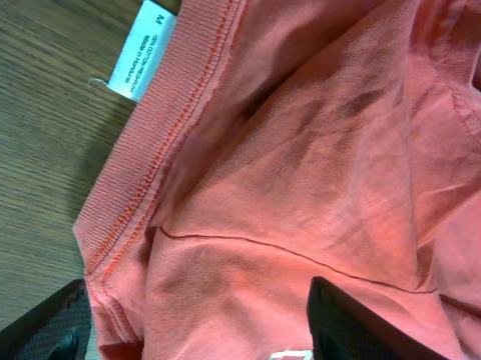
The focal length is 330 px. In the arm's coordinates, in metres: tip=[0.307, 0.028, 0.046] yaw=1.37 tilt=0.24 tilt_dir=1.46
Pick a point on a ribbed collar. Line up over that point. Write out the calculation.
Ribbed collar: at (150, 159)
Where the gripper would land: (172, 211)
Error right in the image ≈ -0.008 m
Error up in the image ≈ 0.022 m
Image right, in the arm's axes = (cos(yaw), sin(yaw)) = (cos(1.37), sin(1.37)) = (0.199, 0.980)
Image up, in the arm's axes = (-sin(yaw), cos(yaw)) = (-0.980, 0.199)
Move = error right * image right + error up * image up = -0.008 * (0.199, 0.980) + 0.022 * (-0.980, 0.199) = (-0.023, -0.003) m
New position = tip + move = (0.307, 0.028) + (-0.023, -0.003) = (0.284, 0.025) m
Distance to move = sqrt((-0.023)^2 + (-0.003)^2) = 0.023 m
Lined up before moving (within 0.02 m)? 0.023 >= 0.02, so no
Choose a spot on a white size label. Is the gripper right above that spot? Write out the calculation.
White size label: at (142, 49)
Where the gripper would land: (172, 211)
Error right in the image ≈ -0.007 m
Error up in the image ≈ 0.064 m
Image right, in the arm's axes = (cos(yaw), sin(yaw)) = (cos(1.37), sin(1.37)) = (0.199, 0.980)
Image up, in the arm's axes = (-sin(yaw), cos(yaw)) = (-0.980, 0.199)
Move = error right * image right + error up * image up = -0.007 * (0.199, 0.980) + 0.064 * (-0.980, 0.199) = (-0.064, 0.006) m
New position = tip + move = (0.307, 0.028) + (-0.064, 0.006) = (0.243, 0.034) m
Distance to move = sqrt((-0.064)^2 + 0.006^2) = 0.064 m
Lined up (within 0.02 m)? 0.064 >= 0.02, so no
